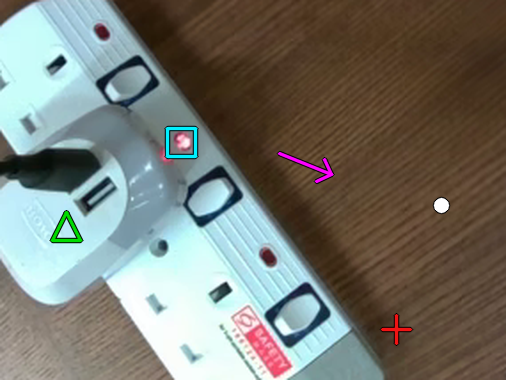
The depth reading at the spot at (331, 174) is 23.2 cm.
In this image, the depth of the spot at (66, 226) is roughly 18.7 cm.
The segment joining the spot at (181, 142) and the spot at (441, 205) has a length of 10.3 cm.
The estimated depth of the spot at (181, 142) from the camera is 21.8 cm.
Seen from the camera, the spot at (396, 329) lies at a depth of 22.9 cm.
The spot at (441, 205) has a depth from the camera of 22.6 cm.
